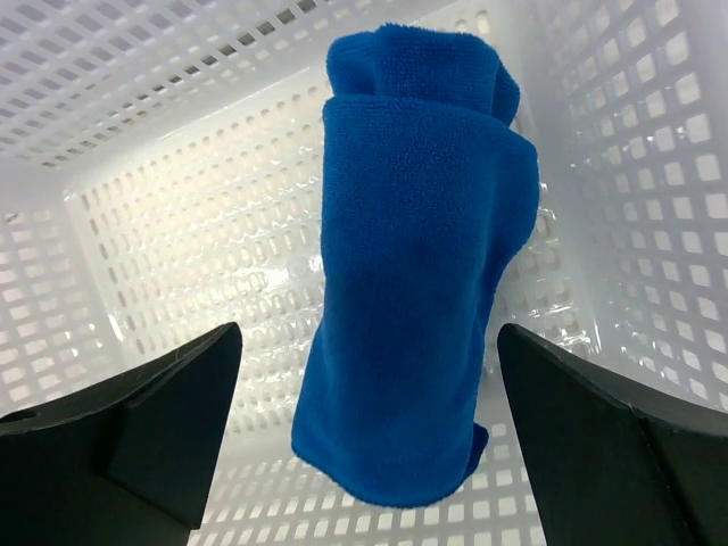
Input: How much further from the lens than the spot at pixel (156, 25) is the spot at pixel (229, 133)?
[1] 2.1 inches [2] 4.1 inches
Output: [1]
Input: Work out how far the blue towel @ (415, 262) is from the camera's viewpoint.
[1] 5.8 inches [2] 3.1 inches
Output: [1]
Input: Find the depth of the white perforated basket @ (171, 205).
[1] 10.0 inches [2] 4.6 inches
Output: [1]
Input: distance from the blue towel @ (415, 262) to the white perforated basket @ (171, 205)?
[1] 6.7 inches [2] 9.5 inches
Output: [1]
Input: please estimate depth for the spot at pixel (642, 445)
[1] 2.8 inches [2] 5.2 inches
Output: [1]
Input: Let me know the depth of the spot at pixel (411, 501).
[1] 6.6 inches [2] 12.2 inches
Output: [1]
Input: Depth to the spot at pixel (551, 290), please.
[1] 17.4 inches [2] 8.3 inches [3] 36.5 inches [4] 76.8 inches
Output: [2]
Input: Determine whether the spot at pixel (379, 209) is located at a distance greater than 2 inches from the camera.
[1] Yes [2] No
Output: [1]
